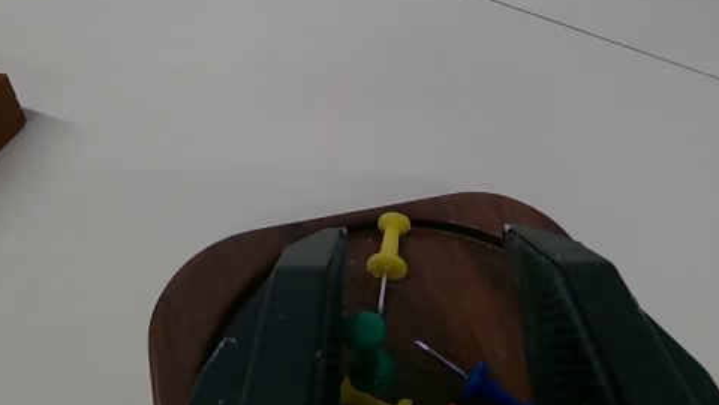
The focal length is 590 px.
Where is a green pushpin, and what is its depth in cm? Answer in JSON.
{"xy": [372, 366], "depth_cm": 11.0}
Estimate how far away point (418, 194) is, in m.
0.15
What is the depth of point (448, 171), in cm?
15.7
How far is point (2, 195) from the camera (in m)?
0.13
